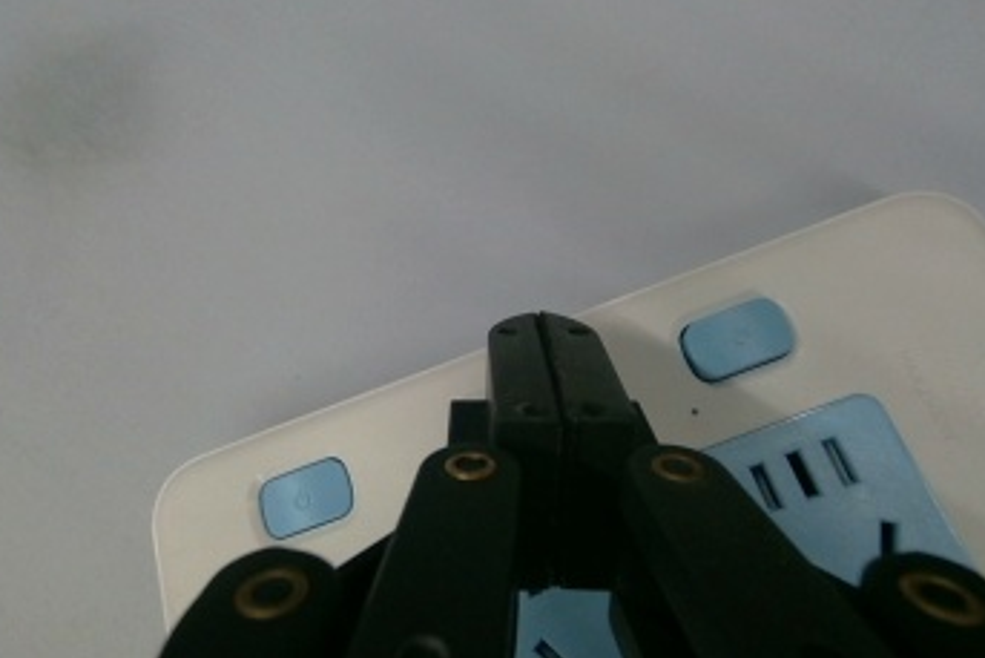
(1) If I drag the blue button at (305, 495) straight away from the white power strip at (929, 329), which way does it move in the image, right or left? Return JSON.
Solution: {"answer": "left"}
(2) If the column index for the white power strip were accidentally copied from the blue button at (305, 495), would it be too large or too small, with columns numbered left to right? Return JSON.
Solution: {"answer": "too small"}
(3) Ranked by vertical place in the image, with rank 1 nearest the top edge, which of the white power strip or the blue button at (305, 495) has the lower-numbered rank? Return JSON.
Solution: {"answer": "the white power strip"}
